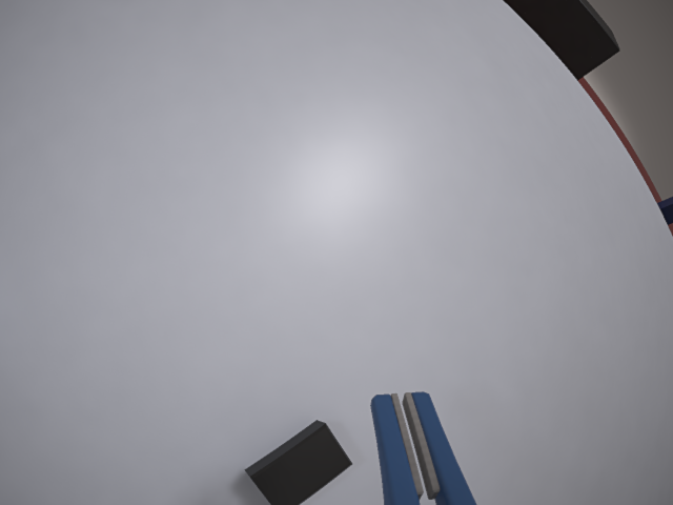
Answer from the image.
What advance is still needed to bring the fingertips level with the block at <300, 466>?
That'd be 1.9 centimeters.

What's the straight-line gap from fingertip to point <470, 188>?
Approximately 21.9 centimeters.

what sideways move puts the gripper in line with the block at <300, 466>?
Around 3.3 centimeters left.

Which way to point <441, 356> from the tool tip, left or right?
Going by the photo, right.

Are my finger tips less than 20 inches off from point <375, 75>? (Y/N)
Y.

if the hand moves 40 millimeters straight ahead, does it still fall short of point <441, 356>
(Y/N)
Y.

